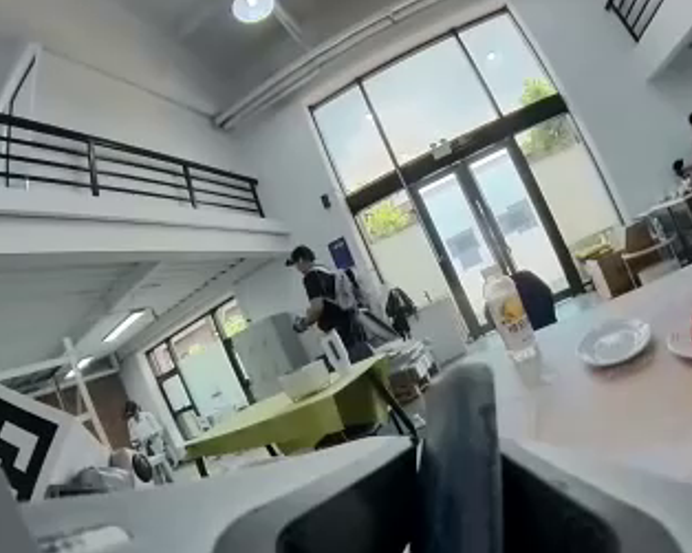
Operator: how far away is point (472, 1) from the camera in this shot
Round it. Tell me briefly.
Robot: The distance between the lens and point (472, 1) is 3.8 meters.
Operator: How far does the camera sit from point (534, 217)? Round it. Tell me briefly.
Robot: The z-distance from the camera to point (534, 217) is 3.8 meters.
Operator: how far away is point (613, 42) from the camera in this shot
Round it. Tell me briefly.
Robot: From where the picture was taken, point (613, 42) is about 2.9 meters away.
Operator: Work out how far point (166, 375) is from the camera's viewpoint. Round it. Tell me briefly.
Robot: In camera coordinates, point (166, 375) has a depth of 6.5 meters.
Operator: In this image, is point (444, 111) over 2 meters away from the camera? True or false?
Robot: True.
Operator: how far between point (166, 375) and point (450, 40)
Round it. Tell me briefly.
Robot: Measured point to point, point (166, 375) and point (450, 40) are 7.7 meters apart.
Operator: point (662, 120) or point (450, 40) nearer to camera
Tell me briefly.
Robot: Of point (662, 120) and point (450, 40), the shallower in depth is point (662, 120).
